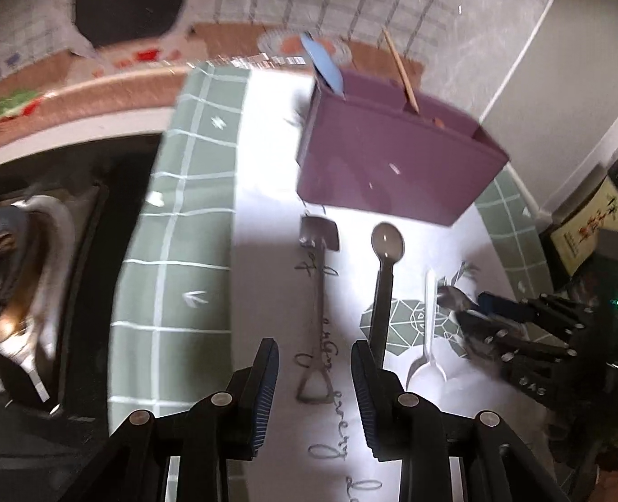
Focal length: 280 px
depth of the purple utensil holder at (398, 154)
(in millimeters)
201 mm, roughly.
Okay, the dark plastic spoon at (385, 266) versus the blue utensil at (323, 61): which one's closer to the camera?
Should be the blue utensil.
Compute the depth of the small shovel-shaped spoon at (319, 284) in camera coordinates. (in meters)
Estimated at 0.20 m.
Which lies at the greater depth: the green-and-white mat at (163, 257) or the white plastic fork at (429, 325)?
I think the white plastic fork.
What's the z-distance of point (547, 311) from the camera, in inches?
7 in.
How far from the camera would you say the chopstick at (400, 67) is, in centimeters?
Somewhere near 20 cm.
